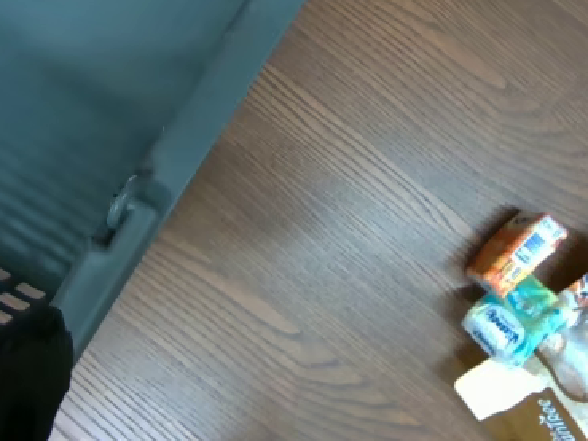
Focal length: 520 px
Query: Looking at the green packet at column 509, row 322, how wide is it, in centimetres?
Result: Somewhere near 5.0 centimetres.
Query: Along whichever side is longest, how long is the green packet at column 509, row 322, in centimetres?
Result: 7.1 centimetres.
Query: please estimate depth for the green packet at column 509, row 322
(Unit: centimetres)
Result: Approximately 41.9 centimetres.
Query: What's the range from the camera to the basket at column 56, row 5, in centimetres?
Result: Its depth is about 40.9 centimetres.
